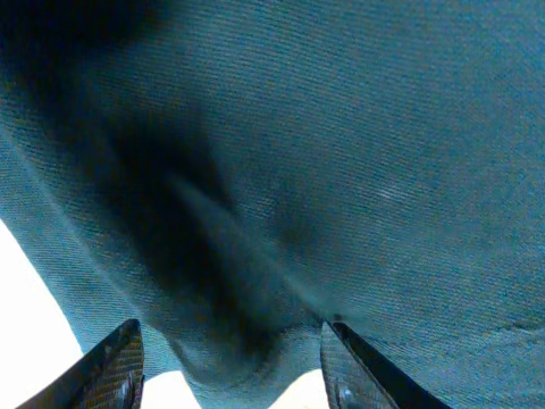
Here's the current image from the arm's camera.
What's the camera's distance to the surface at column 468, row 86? 82mm
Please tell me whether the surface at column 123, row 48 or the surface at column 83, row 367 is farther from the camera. the surface at column 123, row 48
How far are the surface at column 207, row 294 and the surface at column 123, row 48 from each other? 73mm
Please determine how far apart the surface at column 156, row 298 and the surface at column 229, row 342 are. 29mm
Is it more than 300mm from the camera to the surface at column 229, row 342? no
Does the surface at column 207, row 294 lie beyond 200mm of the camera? no
